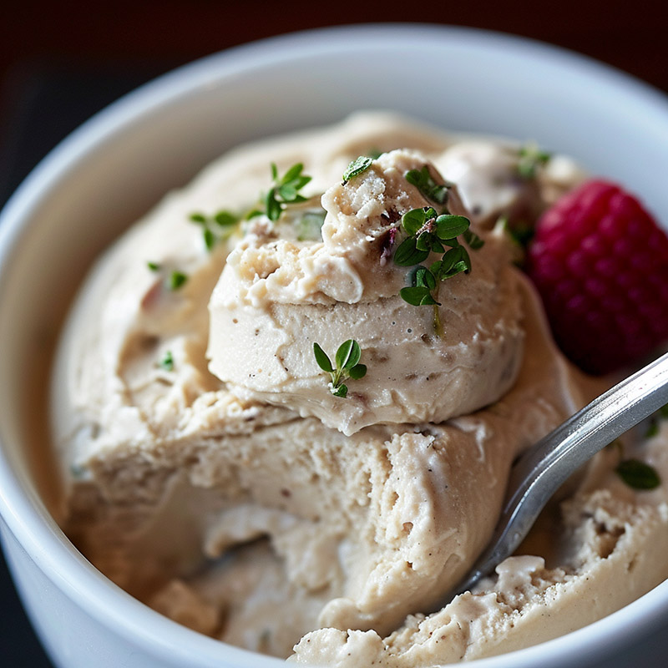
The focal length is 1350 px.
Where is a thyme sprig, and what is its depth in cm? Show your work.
Position in the image: (427, 243)
Opposite edges: (434, 330), (442, 215)
Apparent span = sqrt((442 - 434)**2 + (330 - 215)**2) = 115 px
Real span ~ 1.7 cm
Depth = focal length * real span / apparent span = 1350 * 1.7 / 115 = 20.0 cm
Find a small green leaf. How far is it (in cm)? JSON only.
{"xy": [638, 474], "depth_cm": 21.7}
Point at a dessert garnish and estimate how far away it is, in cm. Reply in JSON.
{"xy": [341, 366], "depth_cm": 19.8}
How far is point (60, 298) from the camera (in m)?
0.262
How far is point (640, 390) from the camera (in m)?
0.198
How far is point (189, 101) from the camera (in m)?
0.282
